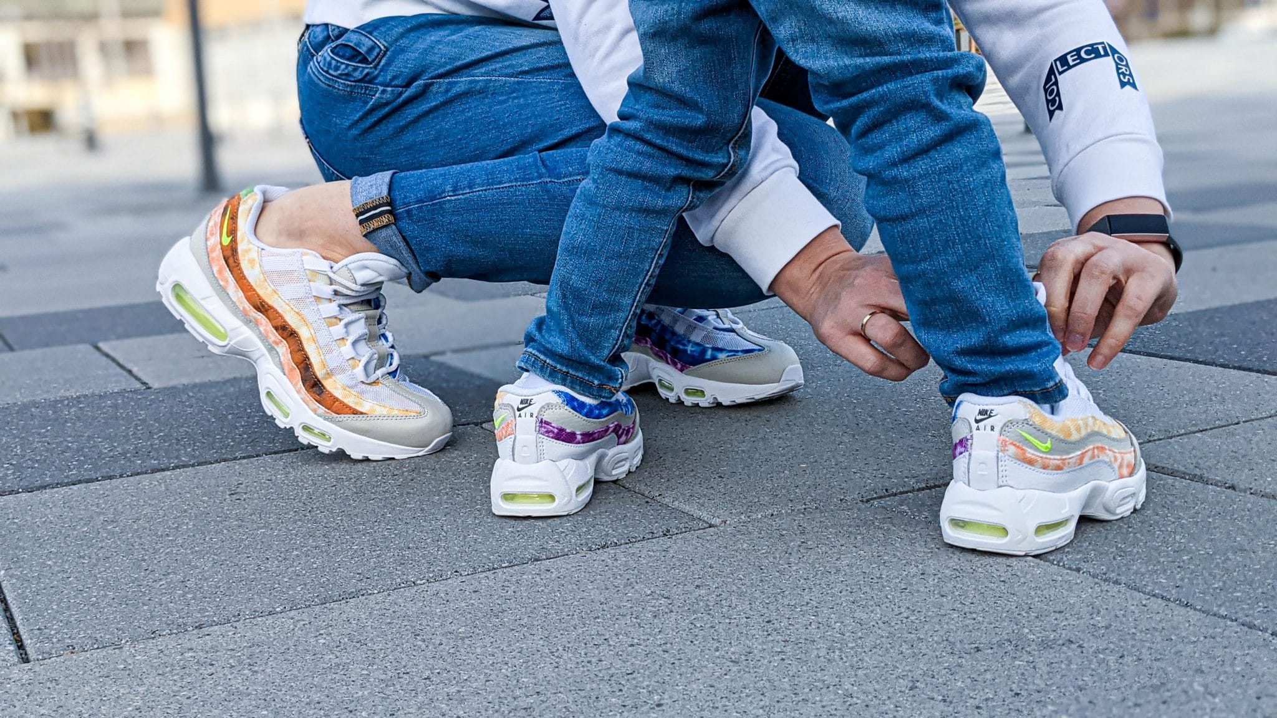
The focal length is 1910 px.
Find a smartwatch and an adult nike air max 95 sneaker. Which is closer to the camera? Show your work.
Smartwatch: pixel (1140, 230), depth ≈ 141.5 cm
Adult nike air max 95 sneaker: pixel (304, 335), depth ≈ 166.0 cm
Compare the depths: 141.5 < 166.0
Answer: smartwatch
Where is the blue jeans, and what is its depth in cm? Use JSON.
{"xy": [502, 152], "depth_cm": 166.4}
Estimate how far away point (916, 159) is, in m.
1.334
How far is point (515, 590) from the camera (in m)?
1.376
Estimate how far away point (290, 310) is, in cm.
166.2
